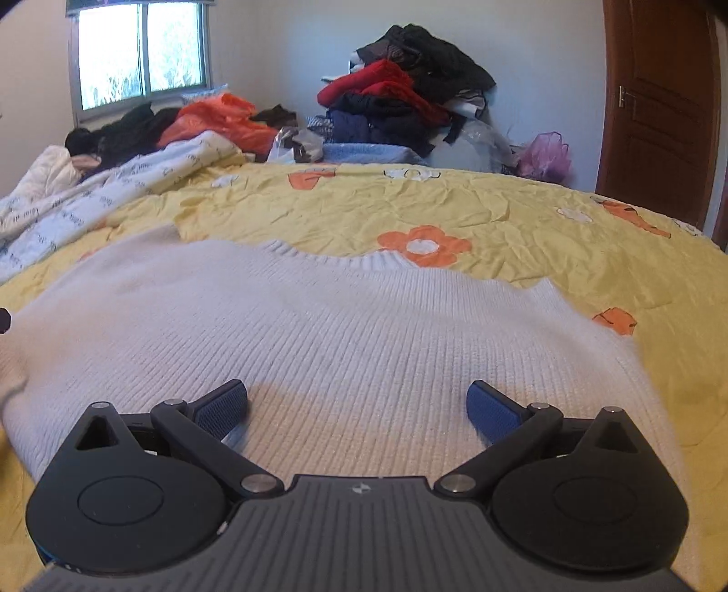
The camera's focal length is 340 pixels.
Query: Can you tell if the surface at 421,299 is closer to the camera than the surface at 503,155?
1) Yes 2) No
Result: 1) Yes
Query: The surface at 261,386 is how far from the surface at 644,265?
1) 604 mm 2) 403 mm
Result: 2) 403 mm
Query: Okay, the surface at 157,347 versus the surface at 644,265: which one's closer to the camera?
1) the surface at 157,347 2) the surface at 644,265
Result: 1) the surface at 157,347
Query: The surface at 261,386 and the surface at 224,43: which one is nearer to the camera?
1) the surface at 224,43 2) the surface at 261,386
Result: 2) the surface at 261,386
Query: Q: distance between the surface at 421,299 and the surface at 157,347?
1) 21 mm 2) 41 mm 3) 83 mm 4) 167 mm
Result: 4) 167 mm
Query: Work out how far the surface at 578,446 is from the camera's viewpoint.
1) 17 mm 2) 64 mm 3) 33 mm
Result: 2) 64 mm
Query: Calculate the distance from the surface at 224,43 to the surface at 578,446.
1) 6769 mm 2) 2964 mm 3) 4480 mm 4) 1962 mm
Result: 2) 2964 mm
